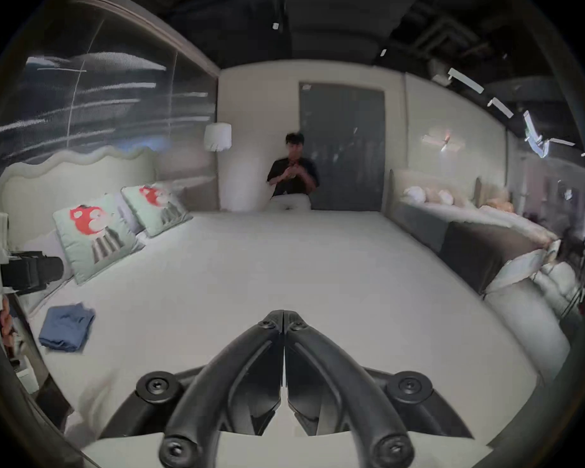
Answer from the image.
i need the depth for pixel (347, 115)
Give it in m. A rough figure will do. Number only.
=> 2.4
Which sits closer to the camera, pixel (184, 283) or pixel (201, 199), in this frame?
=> pixel (184, 283)
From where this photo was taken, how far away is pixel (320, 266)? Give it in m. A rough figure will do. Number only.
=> 0.6
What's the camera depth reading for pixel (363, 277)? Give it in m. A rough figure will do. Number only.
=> 0.6
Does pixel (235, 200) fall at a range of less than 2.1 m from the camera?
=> No.
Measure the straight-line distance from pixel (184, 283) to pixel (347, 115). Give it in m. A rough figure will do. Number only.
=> 3.1
